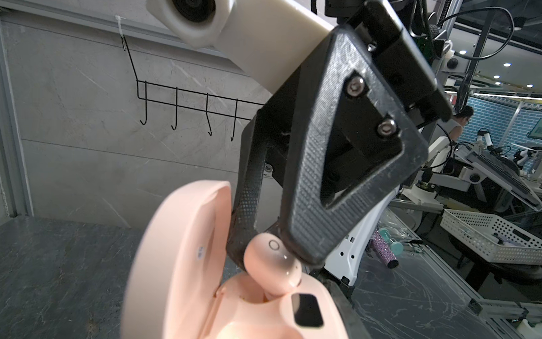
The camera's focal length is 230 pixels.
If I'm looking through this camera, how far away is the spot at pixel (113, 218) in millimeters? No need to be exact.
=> 685 mm
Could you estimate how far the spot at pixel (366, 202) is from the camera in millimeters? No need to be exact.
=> 80 mm
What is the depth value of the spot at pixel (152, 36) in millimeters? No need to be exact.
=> 514 mm
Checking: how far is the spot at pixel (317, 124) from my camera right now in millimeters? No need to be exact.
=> 76 mm
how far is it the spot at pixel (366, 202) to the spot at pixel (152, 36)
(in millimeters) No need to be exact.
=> 604 mm
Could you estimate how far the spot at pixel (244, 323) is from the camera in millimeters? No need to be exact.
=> 65 mm
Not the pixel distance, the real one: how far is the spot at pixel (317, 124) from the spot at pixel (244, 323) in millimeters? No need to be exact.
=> 62 mm
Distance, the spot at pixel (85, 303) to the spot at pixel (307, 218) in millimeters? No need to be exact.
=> 557 mm
